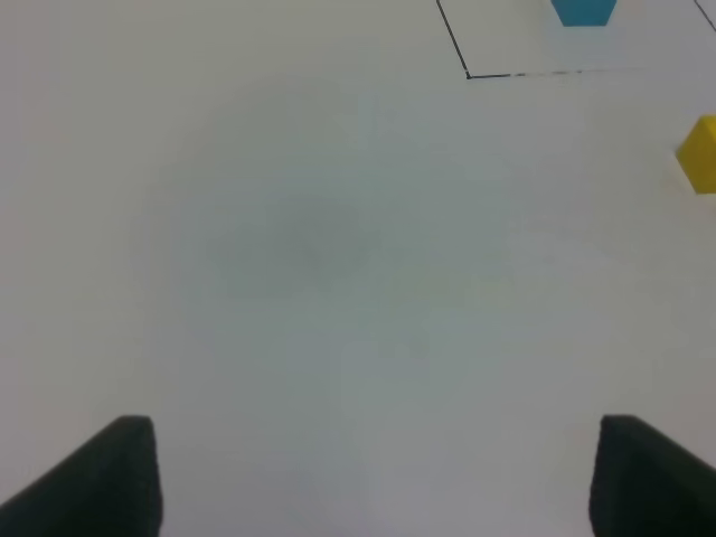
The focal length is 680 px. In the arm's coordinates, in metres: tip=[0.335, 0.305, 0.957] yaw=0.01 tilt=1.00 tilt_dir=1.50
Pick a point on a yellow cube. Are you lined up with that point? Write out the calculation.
Yellow cube: at (699, 154)
Going straight down, the gripper lands: below the image
Offset right in the image ≈ 0.253 m
Offset up in the image ≈ 0.281 m
Image right, in the arm's axes = (cos(yaw), sin(yaw)) = (cos(0.01), sin(0.01)) = (1.000, 0.010)
Image up, in the arm's axes = (-sin(yaw), cos(yaw)) = (-0.010, 1.000)
Move = offset right × image right + offset up × image up = 0.253 × (1.000, 0.010) + 0.281 × (-0.010, 1.000) = (0.250, 0.284) m
Target = tip + move = (0.335, 0.305) + (0.250, 0.284) = (0.585, 0.589) m
Length of the move = √(0.250² + 0.284²) = 0.378 m
Lined up (within 0.02 m)? 0.378 ≥ 0.02, so no
